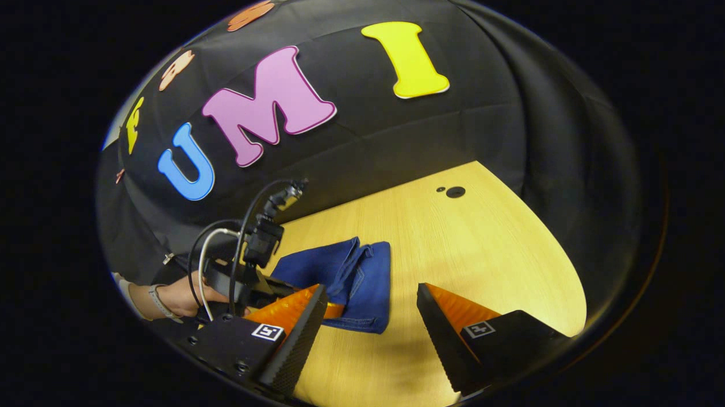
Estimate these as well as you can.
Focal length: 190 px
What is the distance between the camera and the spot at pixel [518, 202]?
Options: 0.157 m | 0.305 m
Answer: 0.305 m
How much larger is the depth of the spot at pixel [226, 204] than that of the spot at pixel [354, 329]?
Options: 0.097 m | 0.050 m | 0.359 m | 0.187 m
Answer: 0.359 m
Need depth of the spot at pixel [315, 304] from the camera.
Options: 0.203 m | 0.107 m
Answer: 0.107 m
